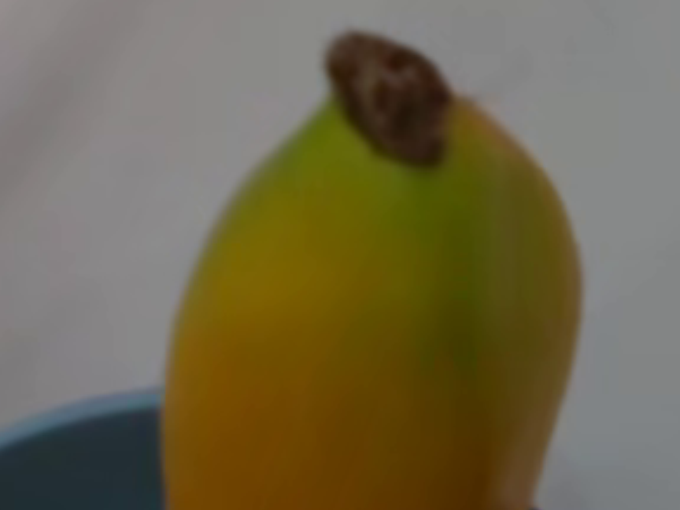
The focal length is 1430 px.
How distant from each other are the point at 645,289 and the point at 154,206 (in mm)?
101

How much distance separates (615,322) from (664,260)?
15 millimetres

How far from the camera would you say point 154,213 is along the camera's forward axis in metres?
0.293

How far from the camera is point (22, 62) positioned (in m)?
0.315

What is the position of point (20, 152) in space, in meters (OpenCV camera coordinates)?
(-0.067, -0.022, 0.305)

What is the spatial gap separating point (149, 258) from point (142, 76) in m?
0.043

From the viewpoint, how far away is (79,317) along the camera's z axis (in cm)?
28.7

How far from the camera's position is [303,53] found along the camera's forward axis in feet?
0.986

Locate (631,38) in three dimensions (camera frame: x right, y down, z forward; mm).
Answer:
(58, -43, 283)

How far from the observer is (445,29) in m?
0.294

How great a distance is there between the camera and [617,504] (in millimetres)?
247

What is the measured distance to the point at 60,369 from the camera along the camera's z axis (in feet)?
0.927

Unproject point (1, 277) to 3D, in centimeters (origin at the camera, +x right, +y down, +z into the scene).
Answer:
(-6.9, 0.4, 29.5)

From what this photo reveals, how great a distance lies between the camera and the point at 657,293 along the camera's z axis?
0.261 metres

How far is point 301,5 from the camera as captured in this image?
305mm
